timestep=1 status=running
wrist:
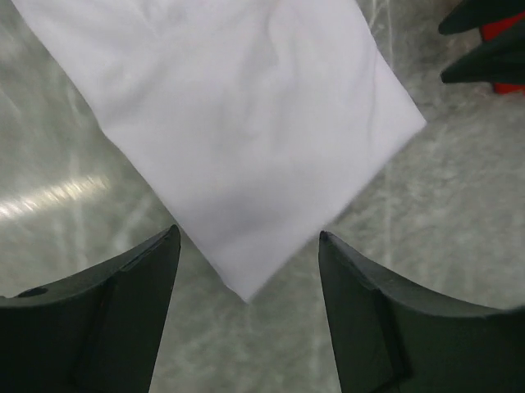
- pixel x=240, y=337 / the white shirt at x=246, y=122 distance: 183 millimeters
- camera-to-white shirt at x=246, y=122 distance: 274 millimeters
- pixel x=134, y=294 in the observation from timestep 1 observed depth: 98 millimeters
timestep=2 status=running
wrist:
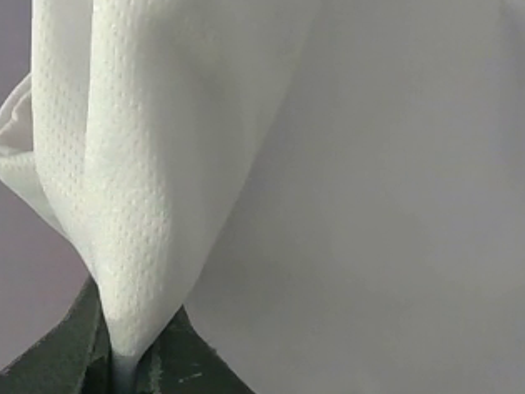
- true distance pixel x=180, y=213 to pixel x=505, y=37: 141 millimeters
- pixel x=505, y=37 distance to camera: 206 millimeters
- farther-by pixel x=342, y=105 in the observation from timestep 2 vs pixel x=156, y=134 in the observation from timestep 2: 76 millimeters
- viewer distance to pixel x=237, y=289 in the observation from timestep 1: 271 millimeters
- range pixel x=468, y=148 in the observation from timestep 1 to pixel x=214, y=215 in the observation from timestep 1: 320 millimeters
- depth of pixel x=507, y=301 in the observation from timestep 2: 215 millimeters
